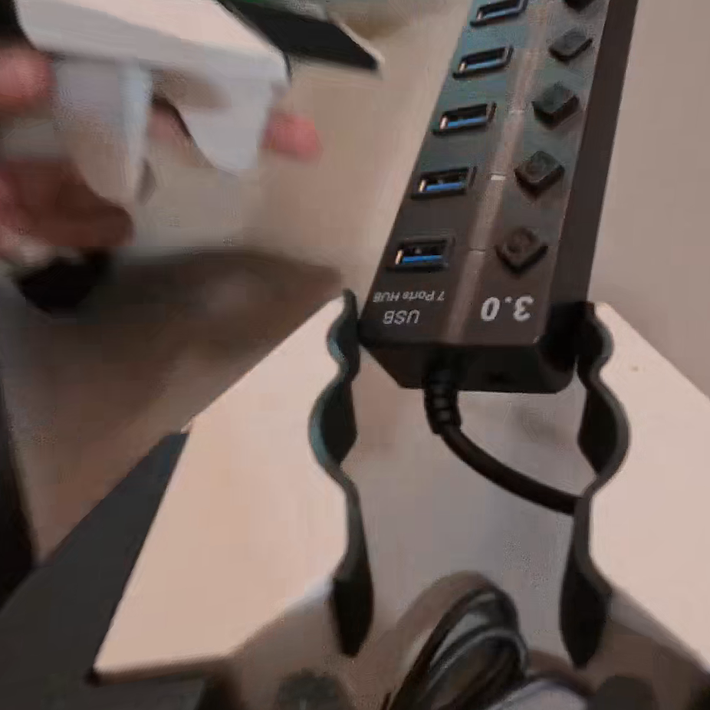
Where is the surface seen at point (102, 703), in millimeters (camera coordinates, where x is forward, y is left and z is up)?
(65, 23, -33)

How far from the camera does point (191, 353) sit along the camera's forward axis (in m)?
0.268

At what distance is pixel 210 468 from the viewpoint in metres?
0.091

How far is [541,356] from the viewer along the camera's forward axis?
0.390 ft

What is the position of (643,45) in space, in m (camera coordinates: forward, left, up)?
(0.310, -0.157, 0.169)

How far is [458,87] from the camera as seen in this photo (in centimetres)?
16.7

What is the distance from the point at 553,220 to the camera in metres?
0.129

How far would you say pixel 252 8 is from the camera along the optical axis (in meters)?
0.214

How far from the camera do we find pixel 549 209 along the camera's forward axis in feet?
0.430

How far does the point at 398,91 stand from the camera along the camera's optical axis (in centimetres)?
32.9

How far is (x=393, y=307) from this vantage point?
138mm
